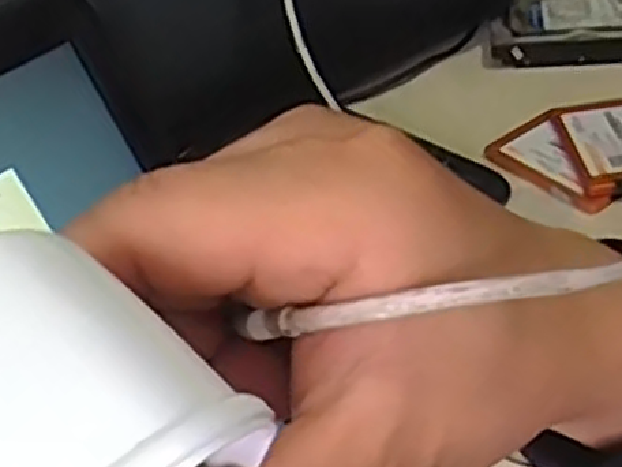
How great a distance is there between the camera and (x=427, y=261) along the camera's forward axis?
168mm

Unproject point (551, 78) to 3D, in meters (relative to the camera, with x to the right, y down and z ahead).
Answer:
(0.180, -0.116, 0.691)

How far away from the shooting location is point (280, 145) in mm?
173

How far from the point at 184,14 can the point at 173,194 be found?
1.523 feet

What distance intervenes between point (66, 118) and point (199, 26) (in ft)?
0.96

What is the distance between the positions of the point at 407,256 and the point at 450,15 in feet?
1.96

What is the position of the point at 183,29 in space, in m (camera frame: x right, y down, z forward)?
(-0.081, -0.130, 0.612)

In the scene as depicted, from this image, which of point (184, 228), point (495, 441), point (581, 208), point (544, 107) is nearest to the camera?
point (184, 228)

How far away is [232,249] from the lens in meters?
0.16

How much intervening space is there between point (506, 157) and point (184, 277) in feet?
1.57

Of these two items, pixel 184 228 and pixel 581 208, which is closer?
pixel 184 228

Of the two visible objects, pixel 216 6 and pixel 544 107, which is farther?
pixel 544 107

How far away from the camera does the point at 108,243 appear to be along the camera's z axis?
0.536 ft

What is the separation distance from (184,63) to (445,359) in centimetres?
48.0

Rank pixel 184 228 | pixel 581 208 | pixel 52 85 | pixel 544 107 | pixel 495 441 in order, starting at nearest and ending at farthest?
pixel 184 228, pixel 495 441, pixel 52 85, pixel 581 208, pixel 544 107

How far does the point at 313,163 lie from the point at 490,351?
0.05 meters

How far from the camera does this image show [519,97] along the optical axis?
2.277 feet

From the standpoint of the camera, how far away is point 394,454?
0.17 metres

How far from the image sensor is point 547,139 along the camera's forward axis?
618 millimetres

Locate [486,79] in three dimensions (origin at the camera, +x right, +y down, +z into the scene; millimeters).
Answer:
(134, -117, 709)

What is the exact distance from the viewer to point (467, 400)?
17.6 centimetres

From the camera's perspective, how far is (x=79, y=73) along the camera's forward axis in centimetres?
33.0

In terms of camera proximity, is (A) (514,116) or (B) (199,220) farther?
(A) (514,116)
